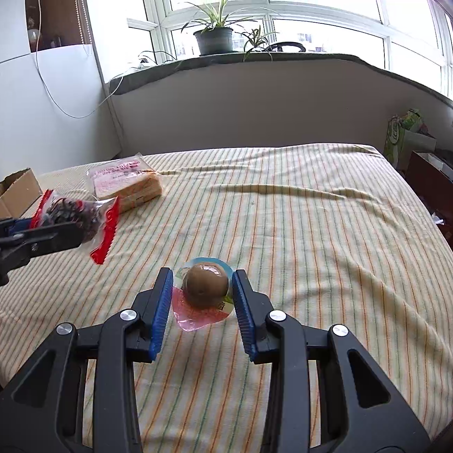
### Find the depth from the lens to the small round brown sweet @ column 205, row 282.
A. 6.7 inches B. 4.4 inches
B

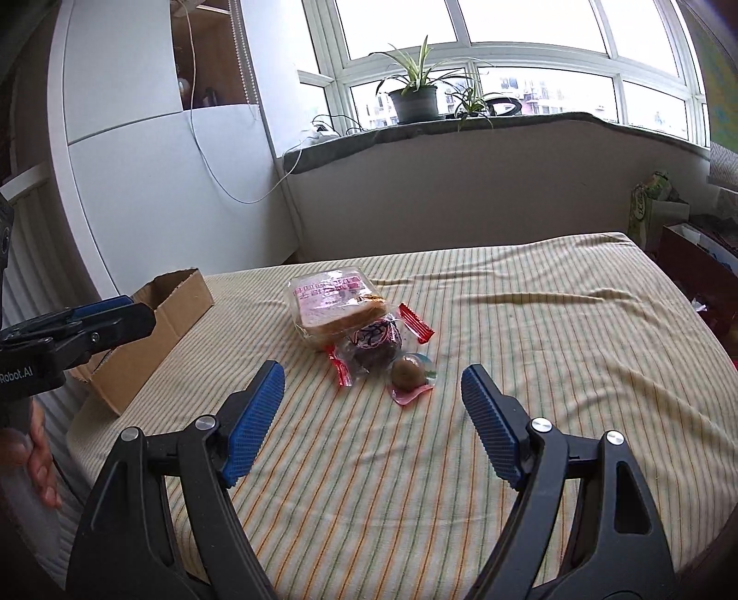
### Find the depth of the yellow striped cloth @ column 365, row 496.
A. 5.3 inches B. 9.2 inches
A

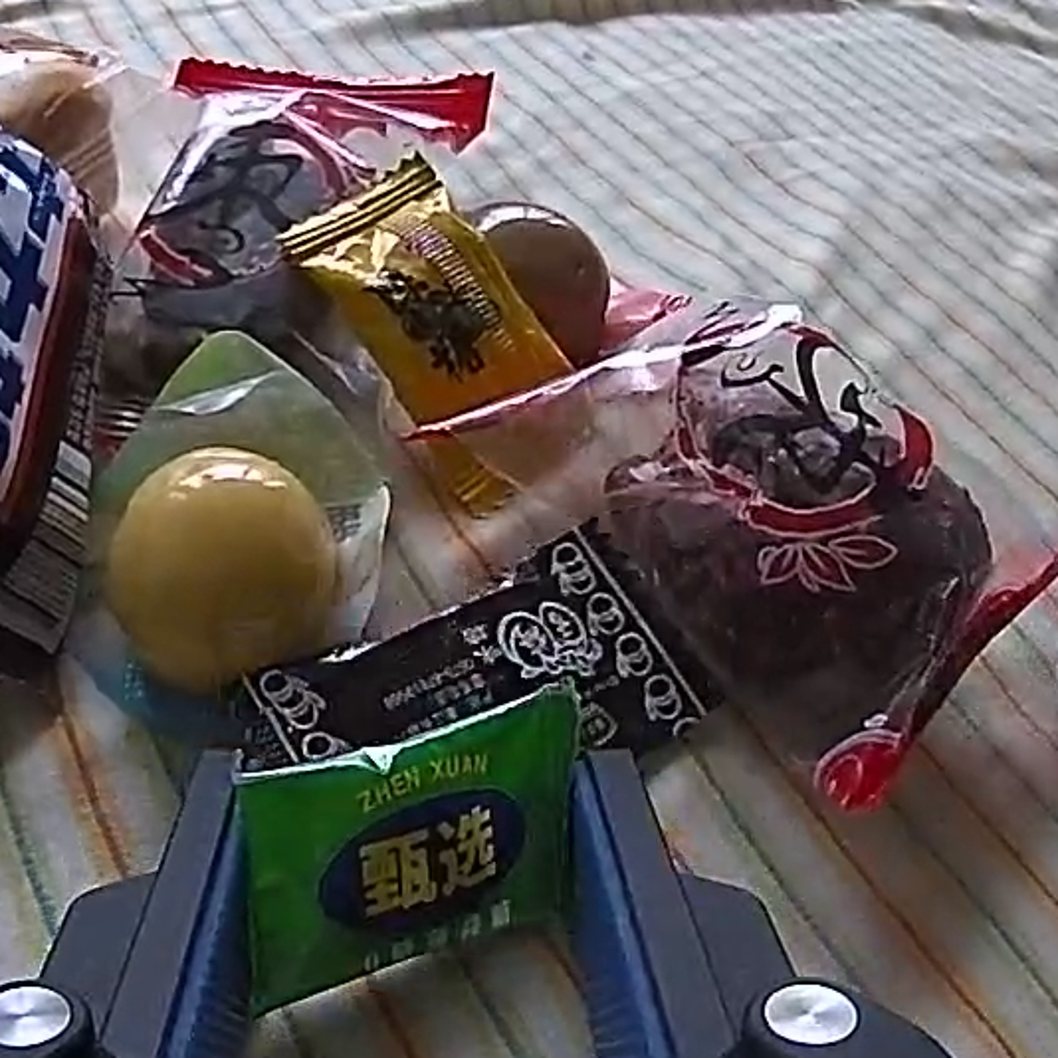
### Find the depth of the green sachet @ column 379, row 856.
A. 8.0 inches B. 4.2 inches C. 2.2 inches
B

